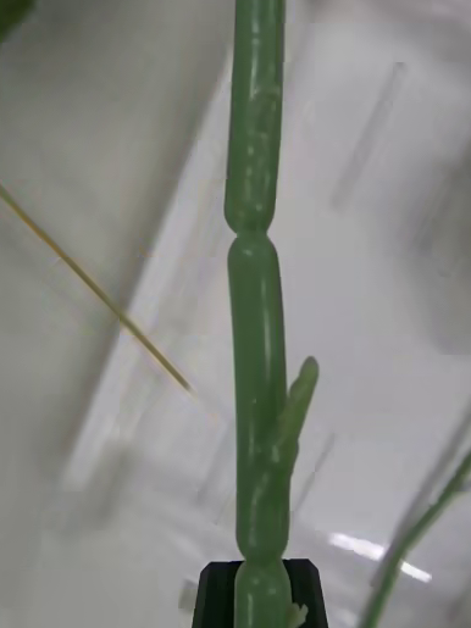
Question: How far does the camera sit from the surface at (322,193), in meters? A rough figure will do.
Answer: I'd say 0.24 meters.

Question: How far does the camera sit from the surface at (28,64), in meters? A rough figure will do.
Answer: I'd say 0.25 meters.

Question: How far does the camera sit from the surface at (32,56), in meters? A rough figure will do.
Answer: I'd say 0.25 meters.

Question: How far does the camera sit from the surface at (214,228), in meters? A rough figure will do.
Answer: I'd say 0.25 meters.

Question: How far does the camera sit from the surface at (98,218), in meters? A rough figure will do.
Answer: I'd say 0.26 meters.

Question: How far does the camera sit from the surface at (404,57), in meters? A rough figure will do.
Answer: I'd say 0.23 meters.

